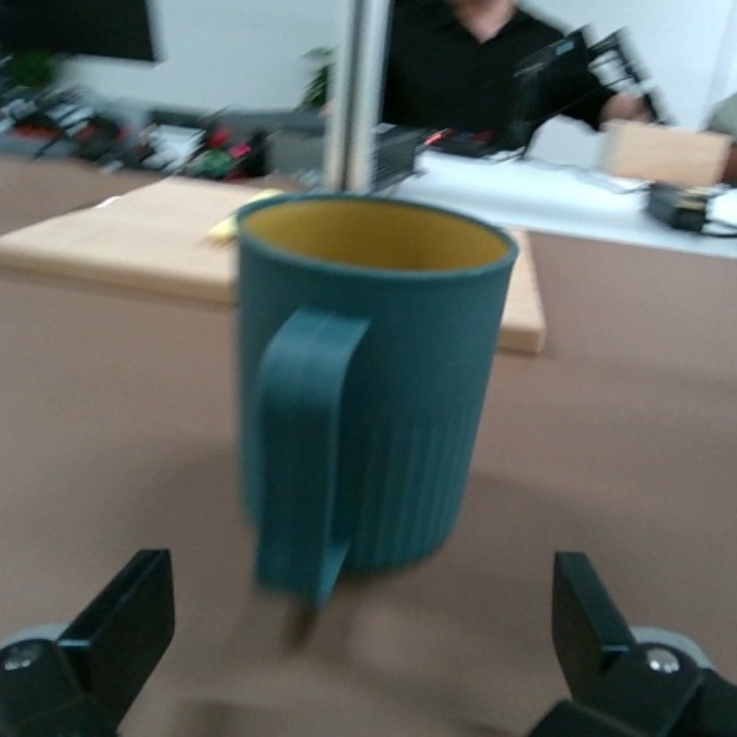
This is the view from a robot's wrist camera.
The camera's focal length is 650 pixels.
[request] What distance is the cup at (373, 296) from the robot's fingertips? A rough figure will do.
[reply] 0.08 m
